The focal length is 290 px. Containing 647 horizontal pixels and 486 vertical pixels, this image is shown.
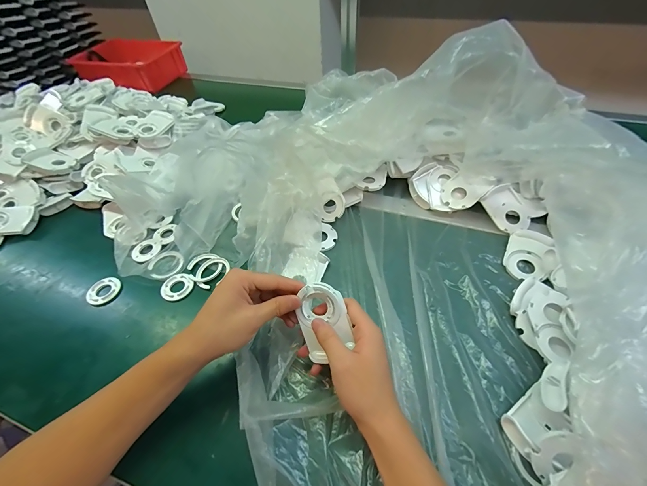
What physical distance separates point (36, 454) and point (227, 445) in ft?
0.507

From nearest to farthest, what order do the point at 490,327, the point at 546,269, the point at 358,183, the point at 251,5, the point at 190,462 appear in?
the point at 190,462, the point at 490,327, the point at 546,269, the point at 358,183, the point at 251,5

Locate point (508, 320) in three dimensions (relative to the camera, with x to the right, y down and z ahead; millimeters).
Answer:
(231, 97, 368)

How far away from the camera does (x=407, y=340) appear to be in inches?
13.81

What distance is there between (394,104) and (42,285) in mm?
588

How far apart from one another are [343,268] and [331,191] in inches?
5.36

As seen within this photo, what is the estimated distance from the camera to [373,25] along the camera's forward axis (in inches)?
61.15

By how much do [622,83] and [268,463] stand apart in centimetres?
220.3

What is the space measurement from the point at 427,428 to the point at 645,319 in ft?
0.689

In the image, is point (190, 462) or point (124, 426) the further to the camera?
point (190, 462)

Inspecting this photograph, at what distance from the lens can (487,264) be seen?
0.428m

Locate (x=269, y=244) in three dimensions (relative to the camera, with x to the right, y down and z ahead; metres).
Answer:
(-0.077, 0.002, 0.418)

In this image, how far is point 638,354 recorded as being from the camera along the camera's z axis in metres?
0.227

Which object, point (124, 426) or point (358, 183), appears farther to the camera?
point (358, 183)

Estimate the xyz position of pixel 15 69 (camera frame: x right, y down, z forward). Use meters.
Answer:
(-0.919, -0.518, 0.877)

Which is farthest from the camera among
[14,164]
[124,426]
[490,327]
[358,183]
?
[14,164]

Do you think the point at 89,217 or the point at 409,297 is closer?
the point at 409,297

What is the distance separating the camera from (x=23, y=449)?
0.252 metres

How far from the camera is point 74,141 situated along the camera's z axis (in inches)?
24.12

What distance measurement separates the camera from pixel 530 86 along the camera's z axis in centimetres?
40.1

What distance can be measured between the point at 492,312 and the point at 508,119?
0.908 ft

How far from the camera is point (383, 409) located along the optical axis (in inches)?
9.99

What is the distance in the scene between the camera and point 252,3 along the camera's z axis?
144.3 cm
